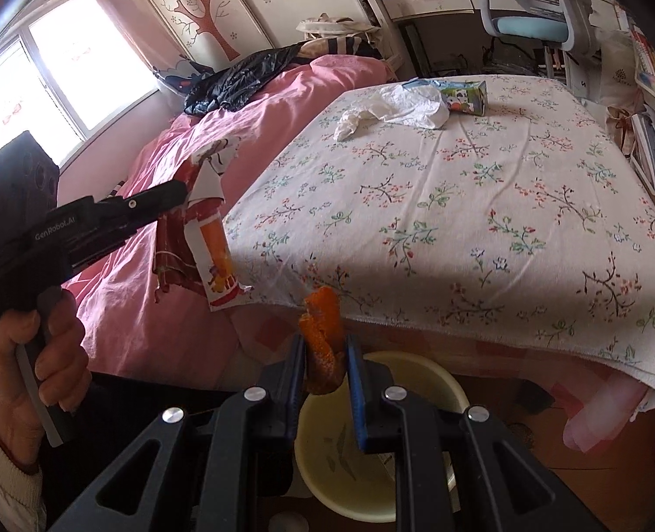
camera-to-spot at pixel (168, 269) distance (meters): 0.151
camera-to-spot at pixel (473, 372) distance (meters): 0.292
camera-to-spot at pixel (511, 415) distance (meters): 0.343
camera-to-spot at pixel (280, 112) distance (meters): 0.492
